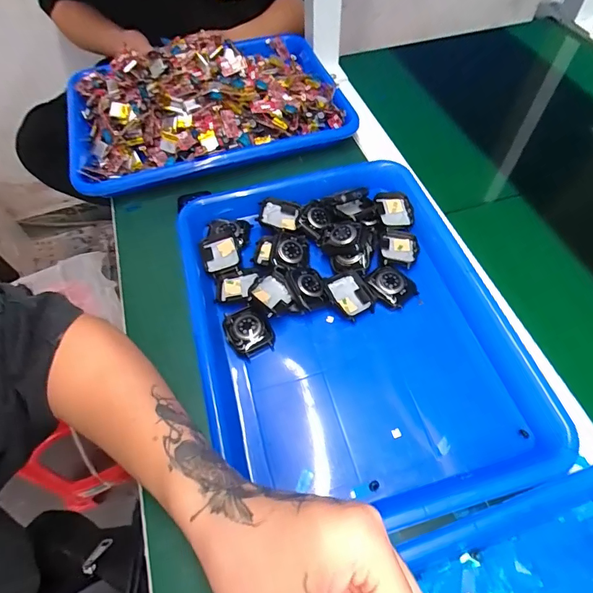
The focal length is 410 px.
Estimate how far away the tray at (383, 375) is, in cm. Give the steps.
Edges: (312, 172), (421, 522)
True size: about 32.6 cm
Size in the image = sqrt((421 - 312)^2 + (522 - 172)^2) = 367 px
Depth = focal length * true size / size in the image = 410 * 32.6 / 367 = 36.4 cm
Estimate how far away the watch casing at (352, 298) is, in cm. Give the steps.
Edges: (338, 274), (360, 315)
True size: about 4.2 cm
Size in the image = sqrt((360 - 338)^2 + (315 - 274)^2) = 47 px
Depth = focal length * true size / size in the image = 410 * 4.2 / 47 = 36.6 cm
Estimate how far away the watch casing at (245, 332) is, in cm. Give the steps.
Edges: (237, 311), (258, 352)
True size: about 4.0 cm
Size in the image = sqrt((258 - 237)^2 + (352 - 311)^2) = 46 px
Depth = focal length * true size / size in the image = 410 * 4.0 / 46 = 35.7 cm
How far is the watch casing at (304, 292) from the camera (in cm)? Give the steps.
Edges: (298, 268), (315, 309)
True size: about 4.1 cm
Size in the image = sqrt((315 - 298)^2 + (309 - 268)^2) = 44 px
Depth = focal length * true size / size in the image = 410 * 4.1 / 44 = 38.2 cm
